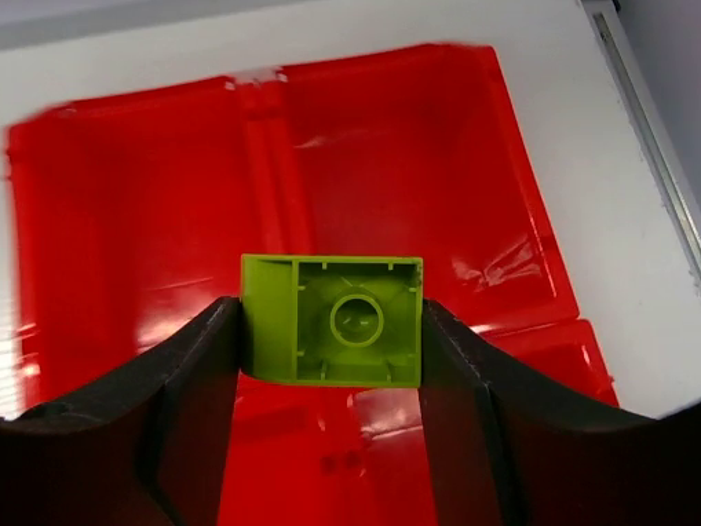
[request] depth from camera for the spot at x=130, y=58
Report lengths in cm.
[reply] Approximately 34.0 centimeters.
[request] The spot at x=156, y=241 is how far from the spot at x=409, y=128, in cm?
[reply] Approximately 16.8 centimeters.
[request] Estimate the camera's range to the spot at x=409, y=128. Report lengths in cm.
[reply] Approximately 33.7 centimeters.
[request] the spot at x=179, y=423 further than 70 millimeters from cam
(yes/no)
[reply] Yes.
